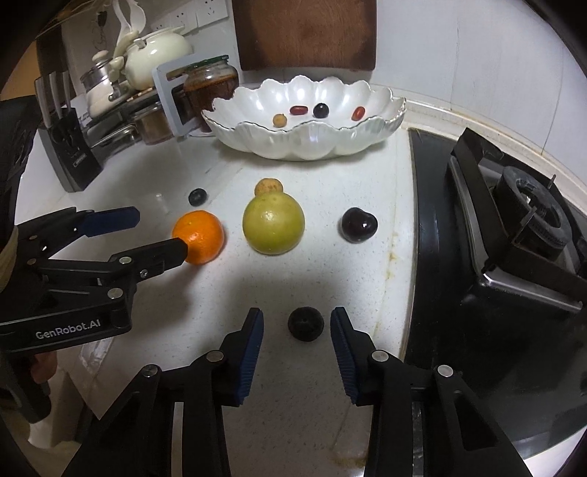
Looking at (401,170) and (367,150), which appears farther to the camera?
(367,150)

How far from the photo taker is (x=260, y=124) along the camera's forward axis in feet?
1.087

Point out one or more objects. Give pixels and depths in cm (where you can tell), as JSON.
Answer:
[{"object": "gas stove", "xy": [513, 227]}, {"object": "yellow-green fruit", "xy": [273, 224], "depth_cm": 15.4}, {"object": "small dark round fruit", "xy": [306, 323], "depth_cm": 13.2}, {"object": "dark cherry", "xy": [359, 224], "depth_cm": 16.6}, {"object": "knife block", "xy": [69, 154]}]

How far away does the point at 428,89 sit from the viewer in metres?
0.284

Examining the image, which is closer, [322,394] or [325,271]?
[322,394]

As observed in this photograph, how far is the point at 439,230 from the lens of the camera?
0.581 ft

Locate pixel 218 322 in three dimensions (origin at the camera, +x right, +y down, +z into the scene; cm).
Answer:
(-5.6, 5.0, 15.0)

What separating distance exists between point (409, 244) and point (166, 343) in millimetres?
211

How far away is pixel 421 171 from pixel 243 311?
251mm

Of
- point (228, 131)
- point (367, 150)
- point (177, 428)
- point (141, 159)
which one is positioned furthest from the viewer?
point (141, 159)

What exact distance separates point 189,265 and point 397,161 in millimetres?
265

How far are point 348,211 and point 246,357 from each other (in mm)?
136

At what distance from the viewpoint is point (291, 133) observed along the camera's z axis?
0.188 metres

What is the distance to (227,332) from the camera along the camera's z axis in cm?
14.5

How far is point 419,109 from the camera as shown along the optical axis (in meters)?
0.315

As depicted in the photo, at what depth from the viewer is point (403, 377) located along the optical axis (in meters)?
0.062

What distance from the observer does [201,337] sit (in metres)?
0.143

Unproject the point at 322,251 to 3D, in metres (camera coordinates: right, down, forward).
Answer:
(0.021, 0.000, 0.179)
